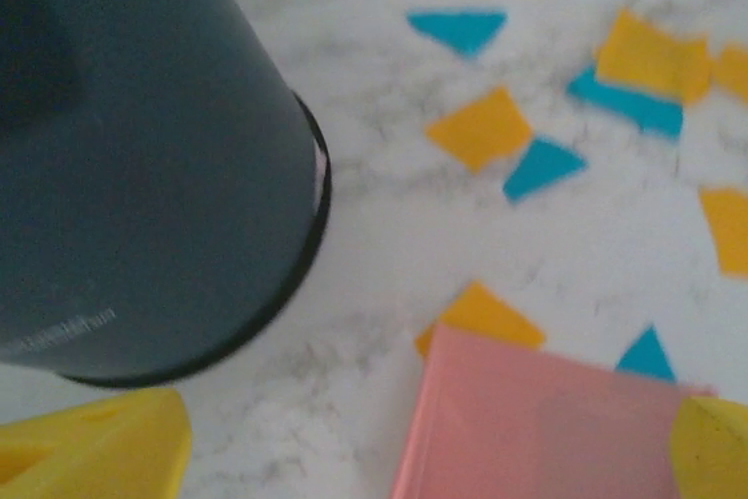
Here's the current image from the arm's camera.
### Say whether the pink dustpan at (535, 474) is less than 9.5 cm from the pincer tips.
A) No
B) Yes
A)

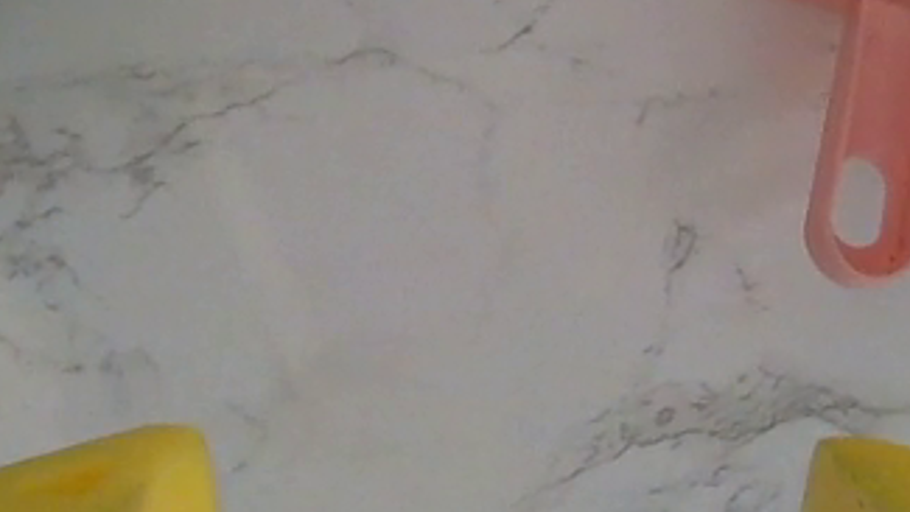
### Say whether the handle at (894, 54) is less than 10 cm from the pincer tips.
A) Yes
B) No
B)

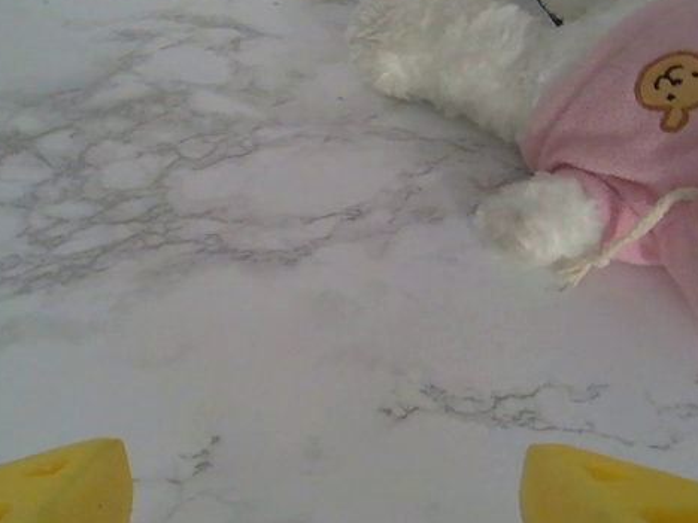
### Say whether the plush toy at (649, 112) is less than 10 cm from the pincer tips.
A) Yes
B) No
B)

